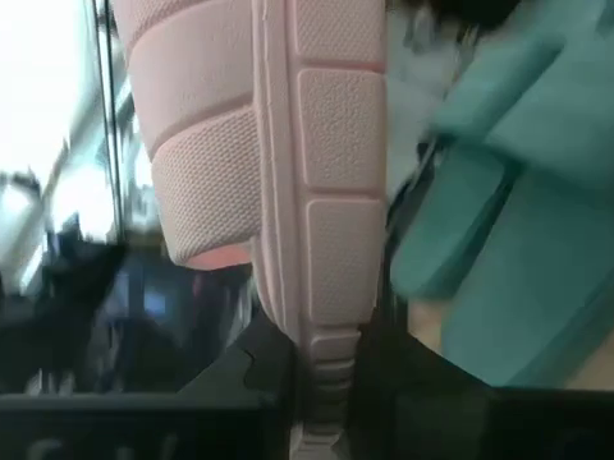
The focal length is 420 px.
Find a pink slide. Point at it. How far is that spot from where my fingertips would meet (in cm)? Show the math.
Where the fingertips would meet: at (314, 303), depth ≈ 10.9 cm
Pink slide: at (259, 82), depth ≈ 7.5 cm
Forward = object depth − fingertip depth = 7.5 − 10.9 = -3.4 cm
Right of the fingertips ≈ -1.3 cm
Down from the fingertips ≈ -4.6 cm
Total distance = √(forward² + right² + down²) = √((-3.4)² + (-1.3)² + (-4.6)²) = 5.9 cm
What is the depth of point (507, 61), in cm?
28.3
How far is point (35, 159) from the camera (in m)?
2.971
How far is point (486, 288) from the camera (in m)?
0.261
